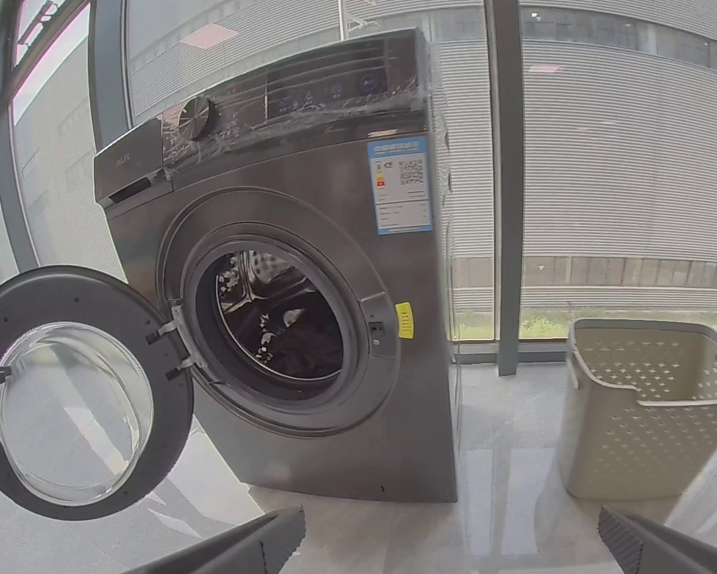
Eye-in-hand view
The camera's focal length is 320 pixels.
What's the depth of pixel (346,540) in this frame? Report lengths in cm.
Approximately 56.3 cm.
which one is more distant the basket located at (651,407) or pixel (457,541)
Pixel (457,541).
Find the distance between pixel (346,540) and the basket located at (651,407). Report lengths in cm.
Approximately 67.6 cm.
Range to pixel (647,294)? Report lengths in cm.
Approximately 82.7 cm.
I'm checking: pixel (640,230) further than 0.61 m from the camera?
Yep.
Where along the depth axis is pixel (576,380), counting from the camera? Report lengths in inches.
Approximately 18.4 in.
